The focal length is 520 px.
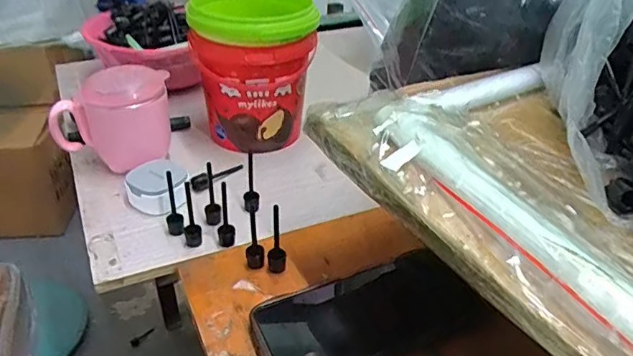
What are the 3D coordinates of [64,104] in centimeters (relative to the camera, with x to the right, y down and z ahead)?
(-23.5, -6.9, 48.8)

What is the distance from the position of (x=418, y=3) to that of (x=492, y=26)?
0.067m

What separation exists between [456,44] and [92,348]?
108.1cm

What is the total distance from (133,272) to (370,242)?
0.654 feet

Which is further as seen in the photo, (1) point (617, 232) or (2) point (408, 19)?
(2) point (408, 19)

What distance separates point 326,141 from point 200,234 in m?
0.160

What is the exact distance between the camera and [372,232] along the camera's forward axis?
1.532ft

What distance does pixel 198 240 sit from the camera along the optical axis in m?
0.454

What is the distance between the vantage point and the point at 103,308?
51.30 inches

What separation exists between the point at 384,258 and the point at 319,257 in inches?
2.14

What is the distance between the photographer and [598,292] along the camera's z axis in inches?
8.46

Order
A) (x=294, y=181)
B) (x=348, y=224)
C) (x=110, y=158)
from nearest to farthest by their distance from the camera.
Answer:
(x=348, y=224)
(x=294, y=181)
(x=110, y=158)

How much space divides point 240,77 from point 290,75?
51mm

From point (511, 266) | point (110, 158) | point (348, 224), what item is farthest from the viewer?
point (110, 158)

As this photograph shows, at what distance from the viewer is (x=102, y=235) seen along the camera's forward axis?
0.460m

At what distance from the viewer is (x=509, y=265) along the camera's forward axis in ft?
0.796

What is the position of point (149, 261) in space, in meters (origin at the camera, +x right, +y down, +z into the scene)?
(-0.140, 0.070, 0.439)

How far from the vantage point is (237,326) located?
15.11 inches

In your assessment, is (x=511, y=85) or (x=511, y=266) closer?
(x=511, y=266)

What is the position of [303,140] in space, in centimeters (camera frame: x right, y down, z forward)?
(-1.5, -4.3, 60.2)

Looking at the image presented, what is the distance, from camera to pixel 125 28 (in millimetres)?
684

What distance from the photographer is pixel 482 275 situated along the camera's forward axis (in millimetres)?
248

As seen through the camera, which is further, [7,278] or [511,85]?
[7,278]
